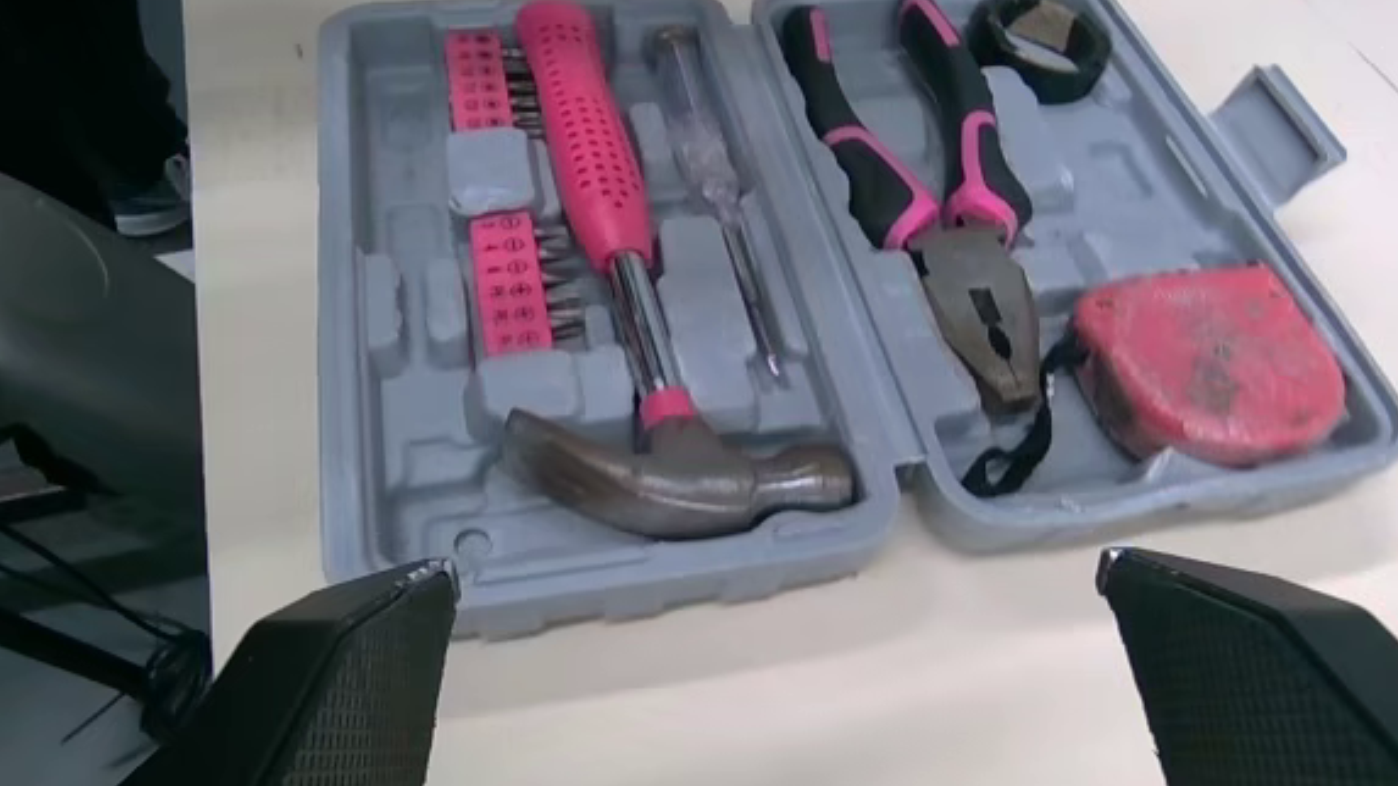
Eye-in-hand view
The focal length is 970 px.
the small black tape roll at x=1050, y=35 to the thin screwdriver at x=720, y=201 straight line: 14 centimeters
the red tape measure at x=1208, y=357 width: 6 centimeters
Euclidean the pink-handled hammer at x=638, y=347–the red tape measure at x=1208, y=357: 14 centimeters
